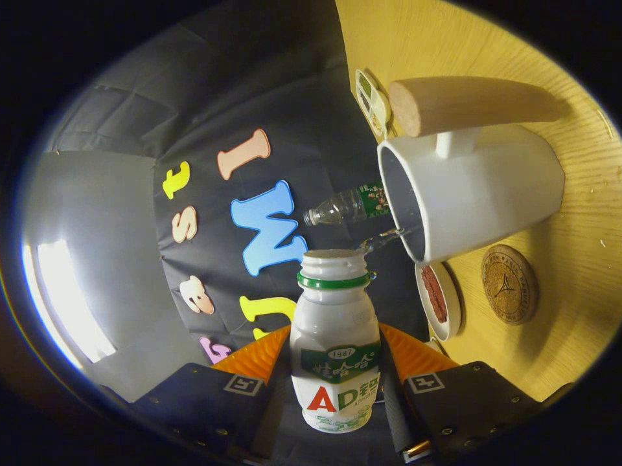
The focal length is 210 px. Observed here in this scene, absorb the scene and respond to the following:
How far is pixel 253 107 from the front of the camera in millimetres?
888

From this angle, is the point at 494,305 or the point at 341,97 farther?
the point at 341,97

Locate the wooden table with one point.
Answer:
(591, 195)

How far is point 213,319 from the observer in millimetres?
982

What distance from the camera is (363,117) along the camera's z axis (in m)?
0.751

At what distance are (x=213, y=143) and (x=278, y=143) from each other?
43.6 cm

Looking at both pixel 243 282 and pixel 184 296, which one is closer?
pixel 243 282

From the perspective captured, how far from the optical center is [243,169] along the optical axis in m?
0.933

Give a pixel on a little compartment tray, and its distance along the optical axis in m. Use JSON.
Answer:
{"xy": [371, 101], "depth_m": 0.357}

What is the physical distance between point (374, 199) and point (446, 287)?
7.34 inches

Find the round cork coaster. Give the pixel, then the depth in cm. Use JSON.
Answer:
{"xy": [508, 285], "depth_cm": 11.2}

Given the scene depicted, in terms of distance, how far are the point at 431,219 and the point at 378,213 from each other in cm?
26.3

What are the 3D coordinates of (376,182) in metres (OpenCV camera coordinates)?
(0.108, -0.098, 0.336)

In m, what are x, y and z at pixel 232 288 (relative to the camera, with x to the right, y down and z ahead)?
(-0.376, 0.293, 0.928)

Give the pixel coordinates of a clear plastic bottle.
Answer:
[345, 206]

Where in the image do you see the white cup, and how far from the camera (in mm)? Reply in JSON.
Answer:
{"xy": [475, 195], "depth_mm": 62}

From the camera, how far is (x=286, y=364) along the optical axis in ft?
0.321

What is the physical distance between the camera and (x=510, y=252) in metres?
0.109

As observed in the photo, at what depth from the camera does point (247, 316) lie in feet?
2.932

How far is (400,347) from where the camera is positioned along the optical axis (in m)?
0.093

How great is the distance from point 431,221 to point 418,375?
7.3cm

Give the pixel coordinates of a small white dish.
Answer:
[435, 300]
